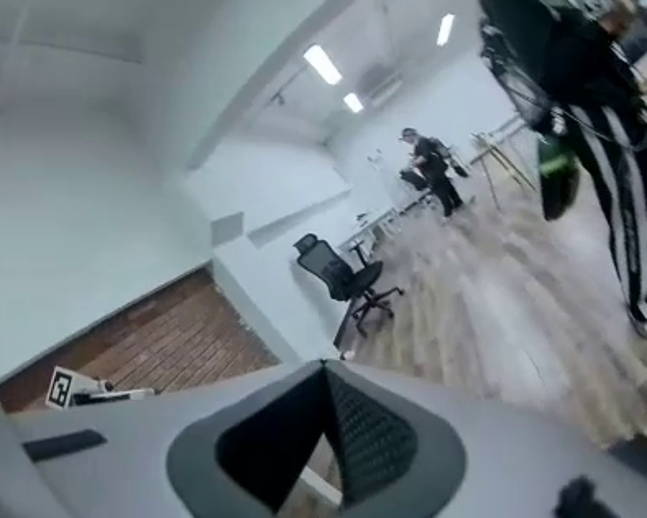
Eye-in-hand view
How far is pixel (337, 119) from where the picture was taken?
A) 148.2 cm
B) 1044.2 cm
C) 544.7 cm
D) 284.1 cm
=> C
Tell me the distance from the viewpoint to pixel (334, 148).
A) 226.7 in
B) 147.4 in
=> A
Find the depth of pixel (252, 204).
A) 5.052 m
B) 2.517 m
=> B
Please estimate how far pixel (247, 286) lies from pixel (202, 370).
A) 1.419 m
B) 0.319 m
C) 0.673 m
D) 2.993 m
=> C
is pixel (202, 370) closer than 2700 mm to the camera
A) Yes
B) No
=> A
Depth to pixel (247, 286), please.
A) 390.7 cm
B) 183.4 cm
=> B
